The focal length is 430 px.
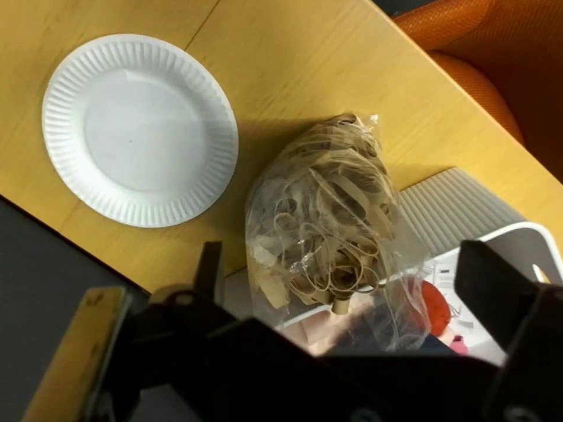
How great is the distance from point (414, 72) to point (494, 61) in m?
0.32

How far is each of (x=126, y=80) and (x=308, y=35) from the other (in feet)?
0.66

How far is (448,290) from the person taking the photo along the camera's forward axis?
57.3 cm

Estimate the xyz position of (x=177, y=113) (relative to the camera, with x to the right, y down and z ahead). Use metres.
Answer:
(-0.118, -0.111, 0.483)

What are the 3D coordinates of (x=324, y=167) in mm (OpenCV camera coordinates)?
(35, -35, 355)

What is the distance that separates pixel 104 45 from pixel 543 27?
1.668 ft

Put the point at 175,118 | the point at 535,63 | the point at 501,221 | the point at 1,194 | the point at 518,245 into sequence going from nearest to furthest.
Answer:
the point at 501,221 < the point at 518,245 < the point at 175,118 < the point at 1,194 < the point at 535,63

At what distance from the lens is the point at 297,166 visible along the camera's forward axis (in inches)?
15.16

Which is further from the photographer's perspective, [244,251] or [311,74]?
[244,251]

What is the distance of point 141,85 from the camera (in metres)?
0.47

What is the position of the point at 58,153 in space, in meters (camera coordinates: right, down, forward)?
(-0.264, -0.069, 0.502)

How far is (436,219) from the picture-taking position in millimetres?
428

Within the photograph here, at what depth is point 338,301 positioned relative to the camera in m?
0.37

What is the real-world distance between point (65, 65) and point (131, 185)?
15.1cm

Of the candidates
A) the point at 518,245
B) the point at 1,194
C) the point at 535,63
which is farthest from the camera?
the point at 535,63

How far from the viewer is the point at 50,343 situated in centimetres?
51.2

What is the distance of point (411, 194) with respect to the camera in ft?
1.63

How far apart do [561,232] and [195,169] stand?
1.477 feet

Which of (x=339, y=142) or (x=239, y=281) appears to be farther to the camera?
(x=239, y=281)

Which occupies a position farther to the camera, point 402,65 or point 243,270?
point 243,270

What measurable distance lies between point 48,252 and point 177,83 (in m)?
0.30

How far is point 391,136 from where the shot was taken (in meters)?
0.49

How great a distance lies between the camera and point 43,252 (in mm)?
565
